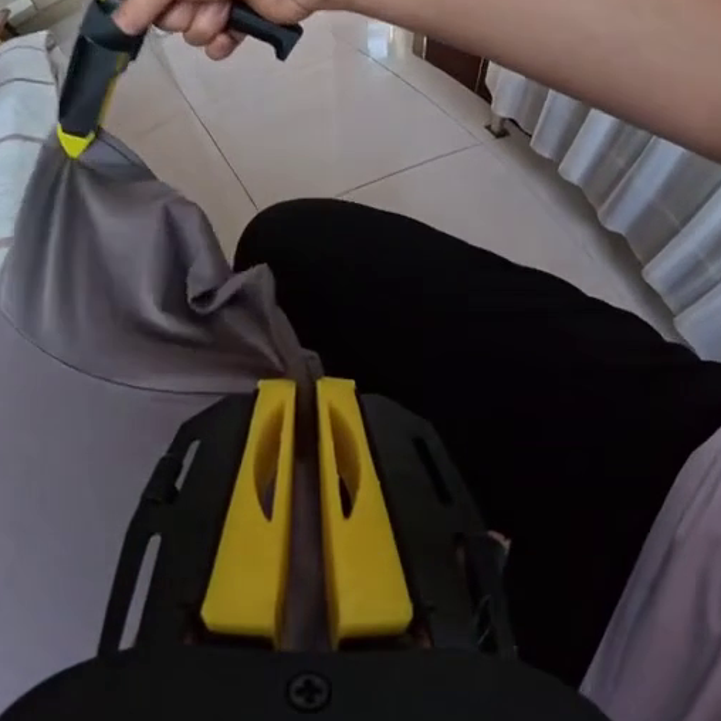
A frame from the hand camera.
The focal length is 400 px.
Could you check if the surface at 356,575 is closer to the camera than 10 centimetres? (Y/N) Y.
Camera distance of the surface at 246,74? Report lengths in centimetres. Looks like 148.6 centimetres.
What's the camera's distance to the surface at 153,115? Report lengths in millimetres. Its depth is about 1408 millimetres.
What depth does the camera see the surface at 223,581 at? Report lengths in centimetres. I'd say 6.3 centimetres.
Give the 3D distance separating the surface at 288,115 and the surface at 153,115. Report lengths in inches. I get 25.2 inches.
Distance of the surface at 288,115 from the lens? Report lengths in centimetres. That's 135.1 centimetres.
